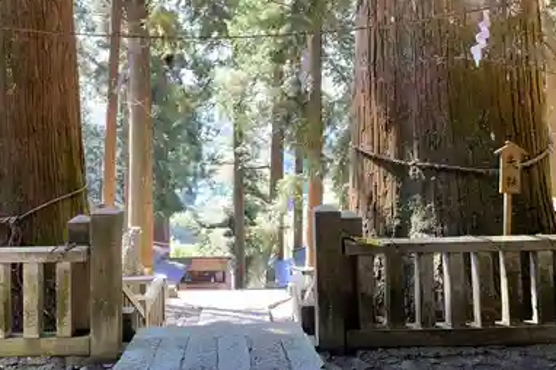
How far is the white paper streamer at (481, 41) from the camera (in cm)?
459.8
